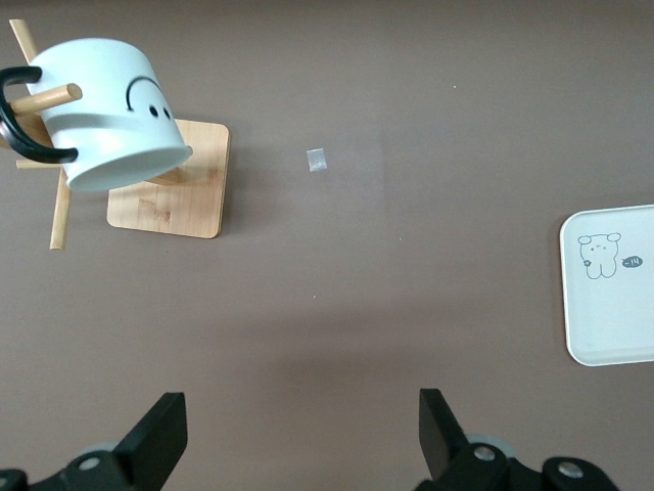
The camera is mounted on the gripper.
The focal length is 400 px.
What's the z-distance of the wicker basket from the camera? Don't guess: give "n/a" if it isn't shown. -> n/a
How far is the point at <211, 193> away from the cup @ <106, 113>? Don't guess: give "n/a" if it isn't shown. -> roughly 28.1 centimeters
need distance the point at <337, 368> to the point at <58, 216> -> roughly 39.3 centimeters
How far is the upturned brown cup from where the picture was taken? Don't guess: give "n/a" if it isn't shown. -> n/a
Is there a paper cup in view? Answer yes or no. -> no
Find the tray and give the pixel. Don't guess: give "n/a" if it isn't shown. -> <612, 287>
